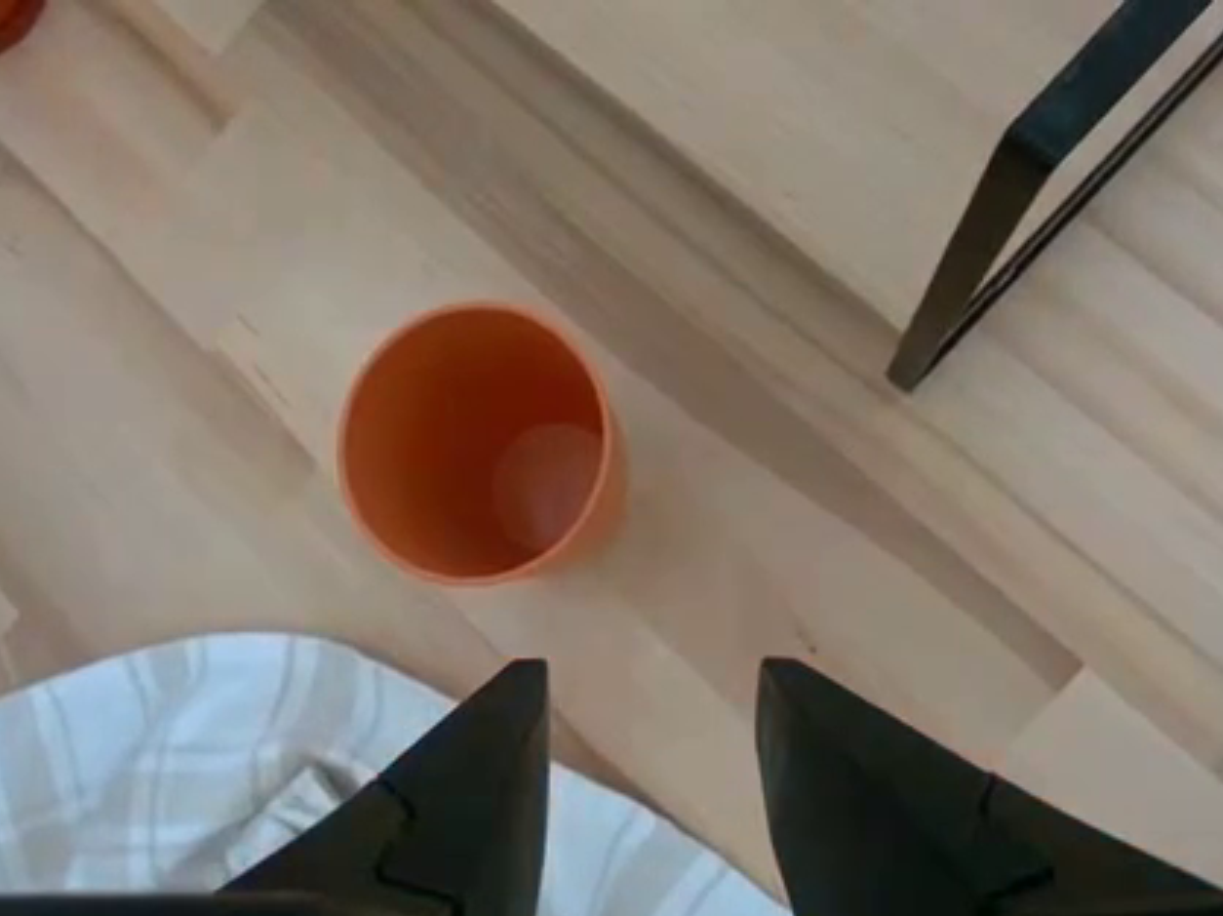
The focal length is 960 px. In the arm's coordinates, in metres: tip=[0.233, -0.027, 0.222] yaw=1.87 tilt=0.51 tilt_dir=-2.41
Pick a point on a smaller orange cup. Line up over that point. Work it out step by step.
Smaller orange cup: pixel (478, 440)
Going straight down, the gripper lands at: (763, 654)
Offset right in the picture ~ -0.097 m
Offset up in the picture ~ 0.076 m
Picture right, in the arm's axes = (cos(yaw), sin(yaw)) = (cos(1.87), sin(1.87)) = (-0.295, 0.956)
Picture up, in the arm's axes = (-sin(yaw), cos(yaw)) = (-0.956, -0.295)
Move = offset right * picture right + offset up * picture up = -0.097 * (-0.295, 0.956) + 0.076 * (-0.956, -0.295) = (-0.044, -0.115) m
Goal = tip + move = (0.233, -0.027) + (-0.044, -0.115) = (0.189, -0.142) m
Distance to move = sqrt((-0.044)**2 + (-0.115)**2) = 0.123 m
Already lined up (within 0.02 m)? 0.123 >= 0.02, so no
